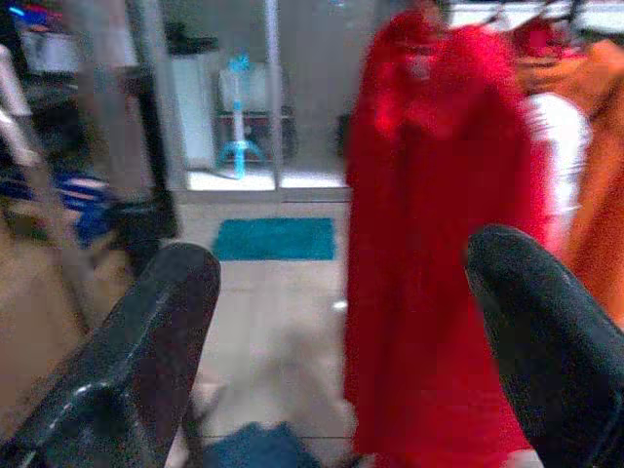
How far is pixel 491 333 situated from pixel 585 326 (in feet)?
0.09

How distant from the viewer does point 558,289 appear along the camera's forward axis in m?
0.07

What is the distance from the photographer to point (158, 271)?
82 millimetres

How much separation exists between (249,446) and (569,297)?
93.6 cm

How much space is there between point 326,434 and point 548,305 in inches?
36.64

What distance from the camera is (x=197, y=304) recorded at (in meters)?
0.09

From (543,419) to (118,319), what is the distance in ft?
0.26

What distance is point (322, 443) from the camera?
877mm

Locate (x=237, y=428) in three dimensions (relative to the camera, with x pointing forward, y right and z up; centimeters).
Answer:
(90.2, -17.1, -43.9)

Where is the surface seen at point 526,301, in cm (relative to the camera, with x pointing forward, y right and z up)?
(7.6, 4.1, -1.3)

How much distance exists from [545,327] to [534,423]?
20mm

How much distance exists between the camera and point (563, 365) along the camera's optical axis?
0.219 feet

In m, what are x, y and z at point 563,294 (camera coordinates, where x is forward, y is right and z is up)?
(0.073, 0.046, -0.011)

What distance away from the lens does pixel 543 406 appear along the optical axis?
2.85 inches

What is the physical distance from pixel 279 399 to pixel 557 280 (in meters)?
0.97

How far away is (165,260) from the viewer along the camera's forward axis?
86mm

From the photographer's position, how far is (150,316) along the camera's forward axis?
70 millimetres

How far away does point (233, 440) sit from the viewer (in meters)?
0.88
